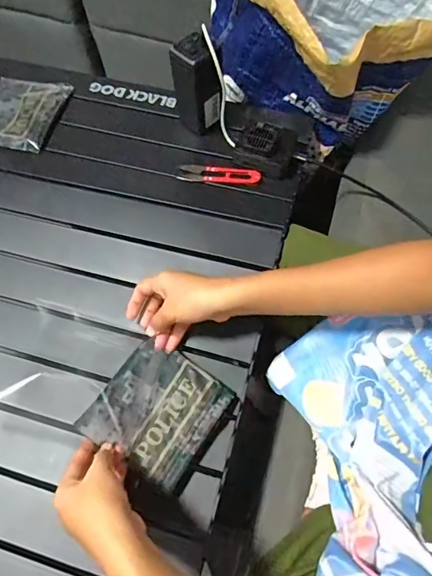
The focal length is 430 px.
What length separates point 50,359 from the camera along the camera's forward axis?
1.688ft

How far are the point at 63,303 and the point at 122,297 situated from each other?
0.074m

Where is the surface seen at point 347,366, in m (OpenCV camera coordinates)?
(0.147, 0.087, 0.483)

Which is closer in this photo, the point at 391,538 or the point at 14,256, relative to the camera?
the point at 391,538

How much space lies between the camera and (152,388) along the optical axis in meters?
0.487

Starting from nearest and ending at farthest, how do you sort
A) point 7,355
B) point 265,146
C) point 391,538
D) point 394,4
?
point 391,538
point 7,355
point 265,146
point 394,4

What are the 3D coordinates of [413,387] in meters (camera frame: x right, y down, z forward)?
(0.204, 0.102, 0.448)

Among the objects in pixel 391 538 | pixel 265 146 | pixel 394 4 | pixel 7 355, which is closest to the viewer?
pixel 391 538

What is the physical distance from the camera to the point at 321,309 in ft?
1.384

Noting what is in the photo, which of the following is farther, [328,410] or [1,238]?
[1,238]

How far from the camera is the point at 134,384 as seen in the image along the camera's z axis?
0.487 meters

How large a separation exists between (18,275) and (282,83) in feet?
1.510

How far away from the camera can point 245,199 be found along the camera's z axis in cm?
60.1

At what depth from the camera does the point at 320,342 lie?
1.655 ft

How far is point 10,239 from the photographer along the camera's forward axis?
0.574 metres

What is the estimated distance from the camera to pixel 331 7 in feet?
2.227

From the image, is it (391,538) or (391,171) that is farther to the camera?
(391,171)

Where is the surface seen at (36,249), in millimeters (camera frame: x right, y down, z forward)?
(-238, -53, 569)

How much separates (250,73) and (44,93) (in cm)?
32.9

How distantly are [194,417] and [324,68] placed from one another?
43.4cm

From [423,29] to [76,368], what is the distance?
0.609m

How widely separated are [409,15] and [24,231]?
0.655m

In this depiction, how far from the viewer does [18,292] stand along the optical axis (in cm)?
55.1
